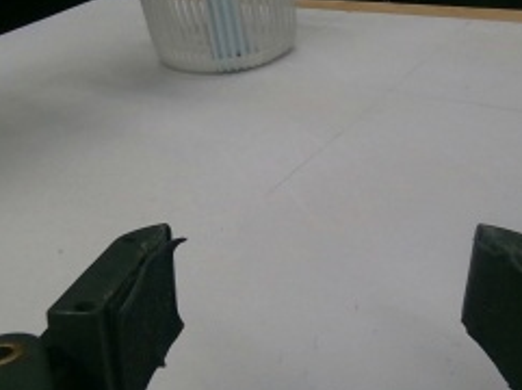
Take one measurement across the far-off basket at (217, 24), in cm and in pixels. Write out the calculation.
Actual size ≈ 11.7 cm
Edges: (148, 29), (295, 29)
Size in pixels = 295 − 148 = 147 px
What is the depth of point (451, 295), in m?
0.17
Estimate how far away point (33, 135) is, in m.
0.33
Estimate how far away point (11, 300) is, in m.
0.20
